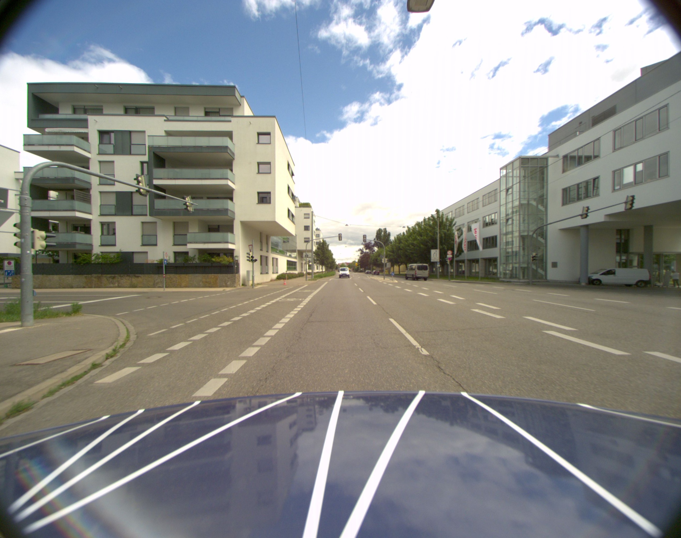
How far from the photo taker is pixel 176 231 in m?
22.9

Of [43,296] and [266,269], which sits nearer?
[43,296]

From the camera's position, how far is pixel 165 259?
19920 millimetres

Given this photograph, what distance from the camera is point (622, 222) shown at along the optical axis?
82.8ft

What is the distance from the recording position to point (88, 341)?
594cm

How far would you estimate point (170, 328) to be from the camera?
7.33m

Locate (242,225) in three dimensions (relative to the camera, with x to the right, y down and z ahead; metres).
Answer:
(-9.70, -4.49, 23.29)

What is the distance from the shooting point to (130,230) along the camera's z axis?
22607mm

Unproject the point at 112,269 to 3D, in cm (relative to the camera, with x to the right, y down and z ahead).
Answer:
(-2074, -16, 2162)

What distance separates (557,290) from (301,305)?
16230 mm

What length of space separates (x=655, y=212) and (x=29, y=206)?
42.1 m

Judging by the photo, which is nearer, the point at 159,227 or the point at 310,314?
the point at 310,314

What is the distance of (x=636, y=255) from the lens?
27695 mm

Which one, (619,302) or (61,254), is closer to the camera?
(619,302)

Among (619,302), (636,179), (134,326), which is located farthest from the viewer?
(636,179)

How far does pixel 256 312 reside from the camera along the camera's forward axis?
9.83 metres

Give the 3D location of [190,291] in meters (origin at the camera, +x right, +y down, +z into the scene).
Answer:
(-12.47, 1.62, 19.65)

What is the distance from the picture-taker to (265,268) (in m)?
30.9

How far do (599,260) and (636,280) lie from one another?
4093mm

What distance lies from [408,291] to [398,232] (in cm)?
6051

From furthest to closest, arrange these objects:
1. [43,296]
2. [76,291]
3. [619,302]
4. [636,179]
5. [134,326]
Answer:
[636,179], [76,291], [43,296], [619,302], [134,326]

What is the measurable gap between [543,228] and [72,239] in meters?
47.4

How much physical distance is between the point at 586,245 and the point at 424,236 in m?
21.5
